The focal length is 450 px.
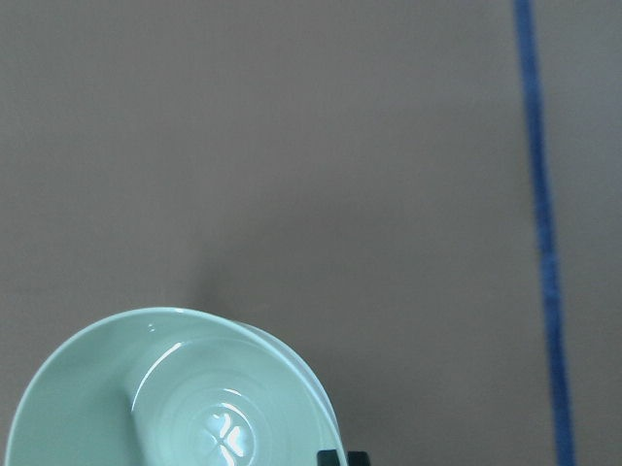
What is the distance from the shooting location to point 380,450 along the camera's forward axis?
0.223m

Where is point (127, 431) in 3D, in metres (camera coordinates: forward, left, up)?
(0.196, 0.080, -0.085)

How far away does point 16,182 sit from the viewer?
0.218 m

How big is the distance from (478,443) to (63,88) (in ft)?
0.887

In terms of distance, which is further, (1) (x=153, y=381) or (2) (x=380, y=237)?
(2) (x=380, y=237)

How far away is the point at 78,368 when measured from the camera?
0.581ft

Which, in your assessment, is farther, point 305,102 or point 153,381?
point 305,102

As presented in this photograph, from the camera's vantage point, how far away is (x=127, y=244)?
220 millimetres

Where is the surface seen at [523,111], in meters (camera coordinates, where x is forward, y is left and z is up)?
(0.233, -0.109, 0.064)

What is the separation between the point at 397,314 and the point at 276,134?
108mm

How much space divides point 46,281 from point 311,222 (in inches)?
5.17

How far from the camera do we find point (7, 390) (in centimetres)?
21.5

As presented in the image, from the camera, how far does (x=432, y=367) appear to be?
22.6 cm

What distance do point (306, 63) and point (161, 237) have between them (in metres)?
0.113

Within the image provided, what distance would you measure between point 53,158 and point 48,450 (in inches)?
5.18

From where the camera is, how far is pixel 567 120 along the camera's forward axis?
23.4 centimetres

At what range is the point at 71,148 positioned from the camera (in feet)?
0.723

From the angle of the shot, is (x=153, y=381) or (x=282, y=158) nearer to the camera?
(x=153, y=381)

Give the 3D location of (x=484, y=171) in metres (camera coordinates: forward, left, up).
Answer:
(0.231, -0.088, 0.033)

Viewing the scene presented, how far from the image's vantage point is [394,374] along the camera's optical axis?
225 mm

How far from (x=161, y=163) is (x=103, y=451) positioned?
13.1cm
